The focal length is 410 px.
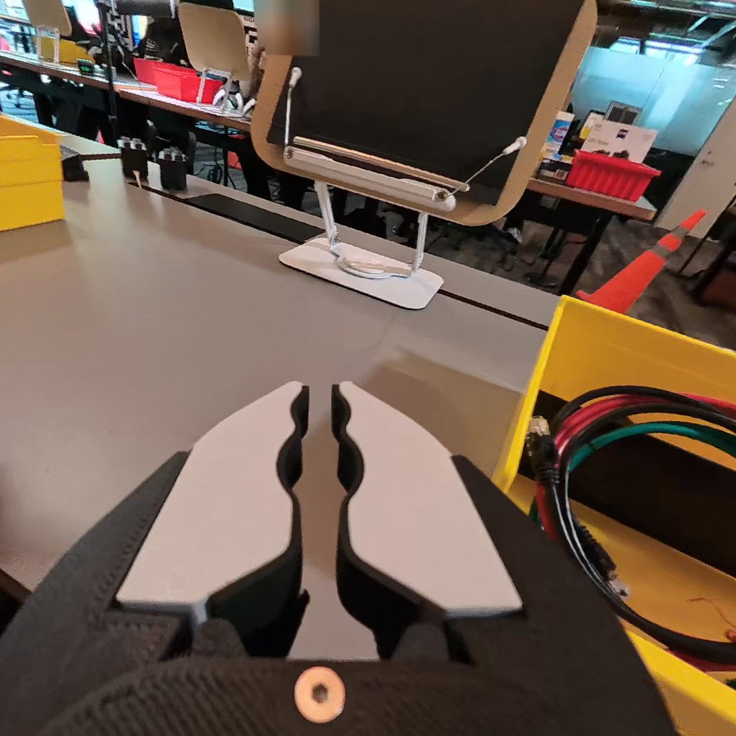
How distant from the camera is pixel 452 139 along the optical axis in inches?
19.17

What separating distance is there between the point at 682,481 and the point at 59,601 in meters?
0.35

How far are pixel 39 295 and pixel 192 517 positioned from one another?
45.0 cm

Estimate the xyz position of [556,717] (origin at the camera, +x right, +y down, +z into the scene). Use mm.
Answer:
(22, 42, 48)

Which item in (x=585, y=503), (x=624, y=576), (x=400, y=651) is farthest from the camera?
(x=585, y=503)

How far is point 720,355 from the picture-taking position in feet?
1.23

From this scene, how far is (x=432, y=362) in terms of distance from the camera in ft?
1.51

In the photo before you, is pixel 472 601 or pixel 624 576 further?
pixel 624 576

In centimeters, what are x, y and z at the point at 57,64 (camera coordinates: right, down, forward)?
(-173.2, -165.5, 227.5)

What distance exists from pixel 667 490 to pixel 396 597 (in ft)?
1.00

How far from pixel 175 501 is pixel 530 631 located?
0.216ft

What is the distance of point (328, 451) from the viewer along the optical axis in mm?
308

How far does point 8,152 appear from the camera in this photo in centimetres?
46.0

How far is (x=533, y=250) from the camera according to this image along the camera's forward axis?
13.649 ft

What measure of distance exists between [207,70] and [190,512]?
8.143 feet

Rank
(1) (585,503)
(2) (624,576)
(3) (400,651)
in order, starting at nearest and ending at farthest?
(3) (400,651) → (2) (624,576) → (1) (585,503)

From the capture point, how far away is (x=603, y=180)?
5.581ft

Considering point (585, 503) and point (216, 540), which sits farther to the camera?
point (585, 503)

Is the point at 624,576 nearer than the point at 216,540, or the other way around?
the point at 216,540

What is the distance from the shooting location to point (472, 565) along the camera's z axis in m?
0.07

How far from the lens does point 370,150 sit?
505mm

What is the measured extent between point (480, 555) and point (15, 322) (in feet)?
1.46

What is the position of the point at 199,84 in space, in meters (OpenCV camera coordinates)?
(-0.842, -1.365, 2.089)
